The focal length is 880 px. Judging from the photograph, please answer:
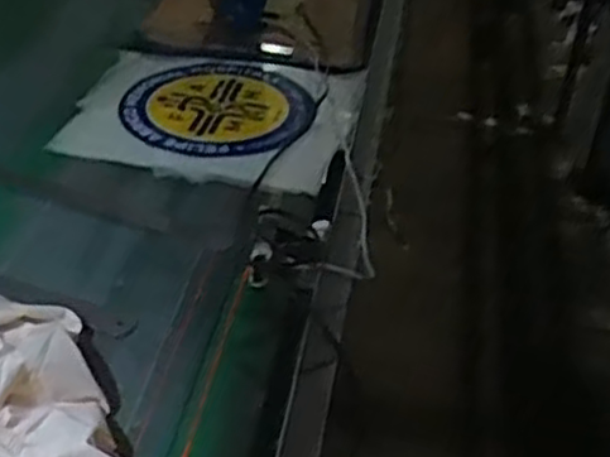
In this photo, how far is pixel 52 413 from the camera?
30.26 inches

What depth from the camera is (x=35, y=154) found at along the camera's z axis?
1.161 metres

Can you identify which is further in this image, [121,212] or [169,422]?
[121,212]

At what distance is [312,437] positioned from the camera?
92.4 centimetres

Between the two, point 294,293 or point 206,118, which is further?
point 206,118

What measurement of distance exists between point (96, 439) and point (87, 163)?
0.502 m

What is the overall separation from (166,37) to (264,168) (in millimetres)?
416

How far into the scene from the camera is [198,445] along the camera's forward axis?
88.4cm

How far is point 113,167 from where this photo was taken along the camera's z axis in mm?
1158

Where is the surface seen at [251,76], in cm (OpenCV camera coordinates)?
(-8.4, -23.8, 140.0)

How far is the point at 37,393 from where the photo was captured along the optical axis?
82.1cm

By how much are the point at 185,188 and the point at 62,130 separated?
20.3 centimetres

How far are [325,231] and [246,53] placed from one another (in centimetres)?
50.7

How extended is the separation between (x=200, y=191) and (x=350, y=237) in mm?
205

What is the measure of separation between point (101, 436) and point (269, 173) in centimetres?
51.1

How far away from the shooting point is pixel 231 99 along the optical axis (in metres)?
1.346

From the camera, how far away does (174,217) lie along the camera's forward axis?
3.651ft

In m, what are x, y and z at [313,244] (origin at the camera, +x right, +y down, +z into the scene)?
(0.010, 0.018, 1.020)

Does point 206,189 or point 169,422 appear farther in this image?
point 206,189

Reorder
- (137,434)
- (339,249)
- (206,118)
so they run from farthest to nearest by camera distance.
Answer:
(206,118) > (339,249) > (137,434)

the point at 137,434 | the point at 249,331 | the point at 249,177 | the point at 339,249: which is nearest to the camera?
the point at 137,434

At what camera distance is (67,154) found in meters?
1.170

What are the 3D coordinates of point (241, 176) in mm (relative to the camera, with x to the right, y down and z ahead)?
(-83, -68, 1156)
